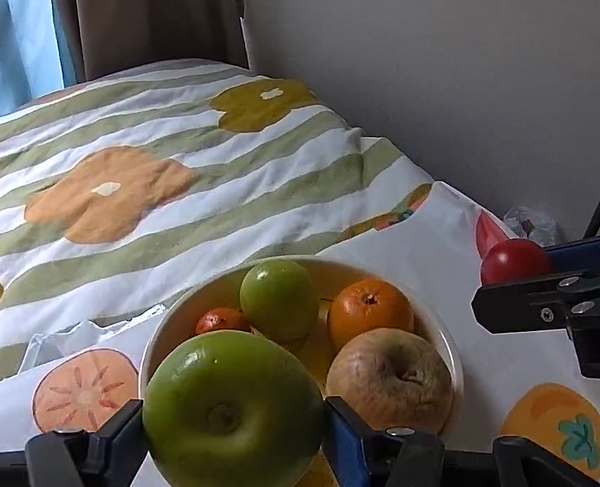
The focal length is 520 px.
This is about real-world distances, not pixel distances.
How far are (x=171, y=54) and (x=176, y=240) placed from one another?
35.75 inches

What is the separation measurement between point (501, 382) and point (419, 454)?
0.904 feet

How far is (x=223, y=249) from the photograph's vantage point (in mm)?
716

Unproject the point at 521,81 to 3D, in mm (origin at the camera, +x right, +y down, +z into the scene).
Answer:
(390, -286, 814)

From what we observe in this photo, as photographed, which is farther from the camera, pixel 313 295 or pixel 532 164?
pixel 532 164

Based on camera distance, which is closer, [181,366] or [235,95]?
[181,366]

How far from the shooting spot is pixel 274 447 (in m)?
0.118

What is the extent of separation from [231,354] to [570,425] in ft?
0.952

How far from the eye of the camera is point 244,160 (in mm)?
900

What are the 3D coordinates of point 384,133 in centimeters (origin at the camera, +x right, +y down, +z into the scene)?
(19.8, -25.5, 116.7)

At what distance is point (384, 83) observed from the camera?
1102 millimetres

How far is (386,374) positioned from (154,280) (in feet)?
1.578

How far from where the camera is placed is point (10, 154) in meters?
0.941

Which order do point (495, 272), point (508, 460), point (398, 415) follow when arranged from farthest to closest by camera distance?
point (398, 415) > point (495, 272) > point (508, 460)

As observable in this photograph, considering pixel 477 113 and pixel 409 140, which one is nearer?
pixel 477 113

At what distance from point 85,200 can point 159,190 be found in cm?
12.7

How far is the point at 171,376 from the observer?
0.402 feet

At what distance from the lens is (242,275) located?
1.216 feet

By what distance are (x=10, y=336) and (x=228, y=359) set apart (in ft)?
1.869

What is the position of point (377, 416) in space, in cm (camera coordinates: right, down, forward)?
(4.1, 8.6, 24.9)

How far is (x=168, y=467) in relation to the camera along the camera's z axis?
0.119 meters

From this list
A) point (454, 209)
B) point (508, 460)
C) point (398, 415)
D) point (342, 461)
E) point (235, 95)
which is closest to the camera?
point (508, 460)

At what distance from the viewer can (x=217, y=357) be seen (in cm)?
12.4
